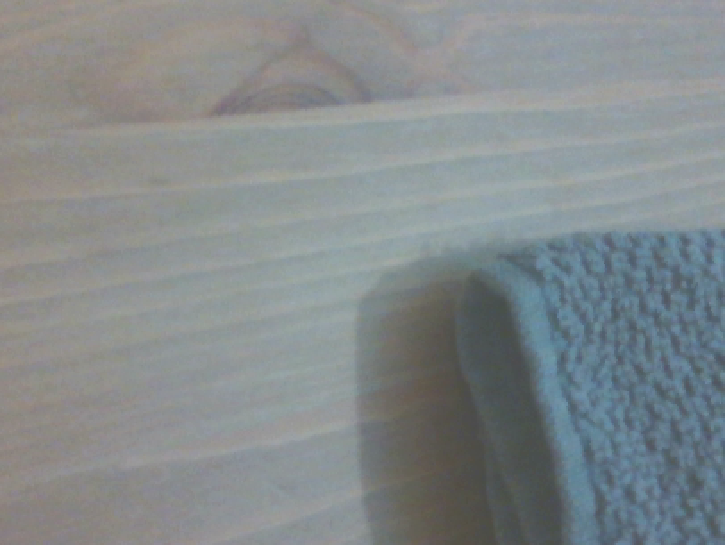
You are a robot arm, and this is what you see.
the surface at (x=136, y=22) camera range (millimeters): 166
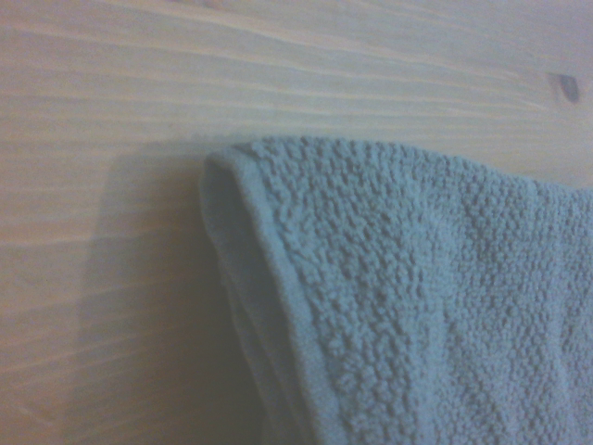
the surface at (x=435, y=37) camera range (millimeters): 214
